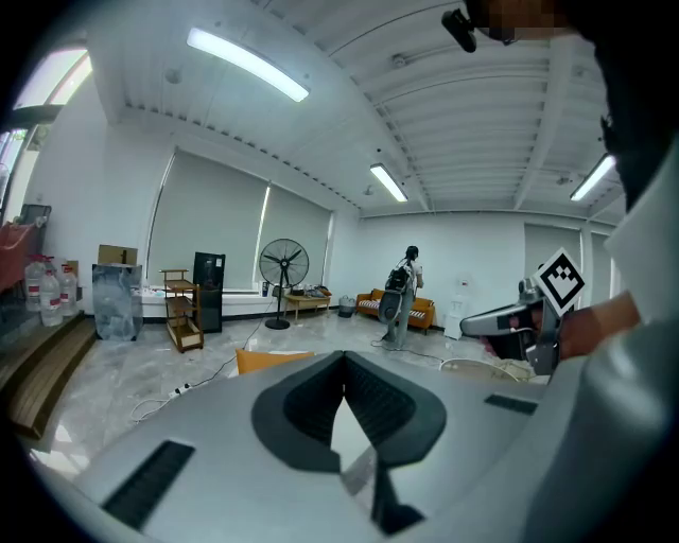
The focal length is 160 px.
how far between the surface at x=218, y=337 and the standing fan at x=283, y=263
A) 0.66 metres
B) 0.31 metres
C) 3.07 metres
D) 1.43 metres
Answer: D
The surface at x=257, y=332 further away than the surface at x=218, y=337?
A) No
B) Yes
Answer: B
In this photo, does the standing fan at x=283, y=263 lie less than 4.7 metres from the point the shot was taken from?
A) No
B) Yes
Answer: B
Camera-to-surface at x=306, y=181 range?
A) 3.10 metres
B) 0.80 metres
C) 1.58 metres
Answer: A
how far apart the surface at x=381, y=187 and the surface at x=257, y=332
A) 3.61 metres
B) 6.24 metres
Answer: A
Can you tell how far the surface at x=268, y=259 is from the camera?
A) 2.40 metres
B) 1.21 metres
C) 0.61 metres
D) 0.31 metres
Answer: A
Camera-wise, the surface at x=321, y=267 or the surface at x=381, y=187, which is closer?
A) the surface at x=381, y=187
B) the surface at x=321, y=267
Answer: A
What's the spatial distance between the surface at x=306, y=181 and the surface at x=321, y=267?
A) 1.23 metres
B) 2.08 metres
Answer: B
